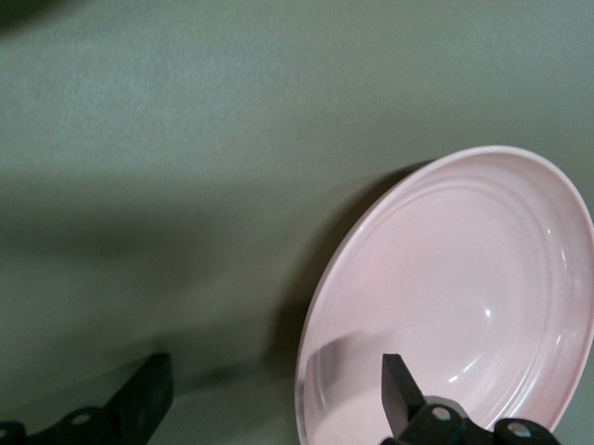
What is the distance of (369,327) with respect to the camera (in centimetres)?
17.4

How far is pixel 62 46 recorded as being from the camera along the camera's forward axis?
4.46 inches

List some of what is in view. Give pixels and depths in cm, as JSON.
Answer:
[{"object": "pink plate", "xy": [454, 298], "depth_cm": 19.5}]

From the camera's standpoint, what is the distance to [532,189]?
19.0 centimetres

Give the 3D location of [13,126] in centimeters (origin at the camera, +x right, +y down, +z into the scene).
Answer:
(-9.0, -3.1, 11.2)

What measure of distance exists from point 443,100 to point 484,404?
0.181 metres

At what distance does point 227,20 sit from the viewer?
131 millimetres

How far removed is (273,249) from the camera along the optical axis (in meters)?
0.153

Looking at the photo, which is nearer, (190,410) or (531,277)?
(190,410)

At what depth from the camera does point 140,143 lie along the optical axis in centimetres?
12.6

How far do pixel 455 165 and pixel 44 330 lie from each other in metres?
0.178

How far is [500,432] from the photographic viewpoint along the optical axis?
9.5cm

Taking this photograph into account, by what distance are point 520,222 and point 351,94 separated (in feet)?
0.405

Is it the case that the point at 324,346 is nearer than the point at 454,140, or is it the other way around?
the point at 324,346

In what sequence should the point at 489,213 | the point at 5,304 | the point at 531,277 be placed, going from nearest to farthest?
1. the point at 5,304
2. the point at 489,213
3. the point at 531,277

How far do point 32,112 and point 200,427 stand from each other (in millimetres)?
135

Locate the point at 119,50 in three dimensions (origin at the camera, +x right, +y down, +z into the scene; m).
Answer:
(-0.061, -0.059, 0.120)

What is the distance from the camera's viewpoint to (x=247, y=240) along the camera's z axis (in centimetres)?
14.7
